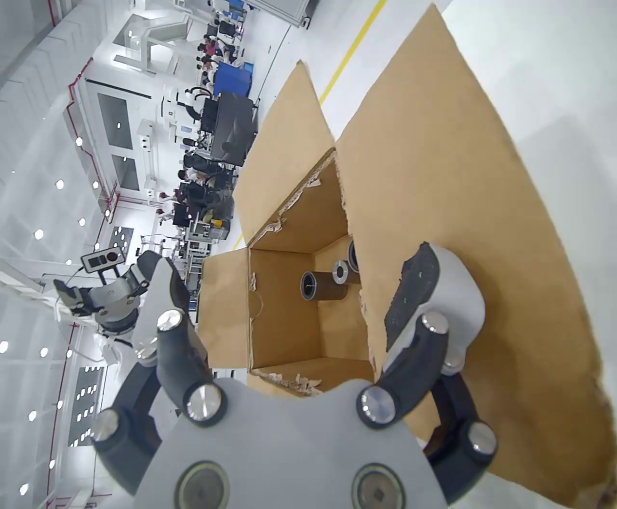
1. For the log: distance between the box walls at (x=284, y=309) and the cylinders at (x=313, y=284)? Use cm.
10.3 cm
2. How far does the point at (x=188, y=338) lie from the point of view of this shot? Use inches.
3.0 in
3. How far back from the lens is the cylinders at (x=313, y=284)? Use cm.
39.0 cm
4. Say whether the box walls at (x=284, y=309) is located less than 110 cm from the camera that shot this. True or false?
true
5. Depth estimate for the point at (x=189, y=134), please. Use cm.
399.8 cm
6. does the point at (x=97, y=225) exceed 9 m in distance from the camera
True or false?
false
